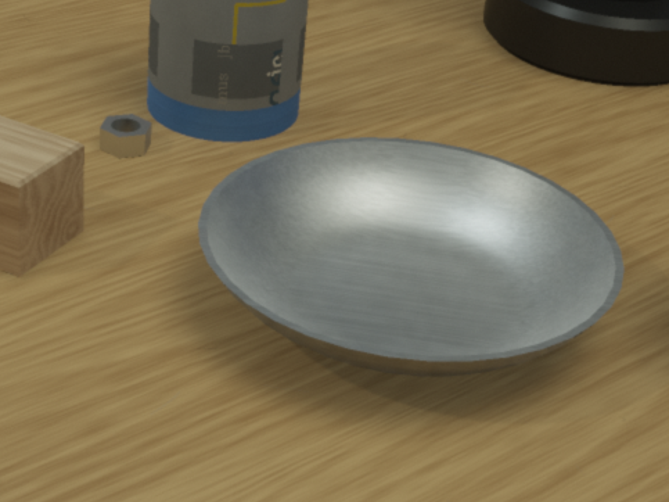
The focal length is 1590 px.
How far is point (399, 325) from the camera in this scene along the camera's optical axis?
0.564 metres

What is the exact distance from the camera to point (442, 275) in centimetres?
59.5

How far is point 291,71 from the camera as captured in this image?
2.227 feet

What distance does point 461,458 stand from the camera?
1.670 feet

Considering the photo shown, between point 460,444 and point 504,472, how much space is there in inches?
0.72

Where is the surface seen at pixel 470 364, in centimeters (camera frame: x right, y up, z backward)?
(4.3, -3.6, -50.6)

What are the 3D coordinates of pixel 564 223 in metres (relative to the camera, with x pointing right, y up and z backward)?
(0.087, 0.010, -0.599)

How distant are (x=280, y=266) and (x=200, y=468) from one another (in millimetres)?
113

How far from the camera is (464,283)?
1.940 ft

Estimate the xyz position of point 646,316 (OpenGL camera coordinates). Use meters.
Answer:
(0.116, -0.024, -0.590)

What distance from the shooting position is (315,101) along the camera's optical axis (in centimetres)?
72.0

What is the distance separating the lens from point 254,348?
1.806 ft

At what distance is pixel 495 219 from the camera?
2.020 feet

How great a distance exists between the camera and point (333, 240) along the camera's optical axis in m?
0.608
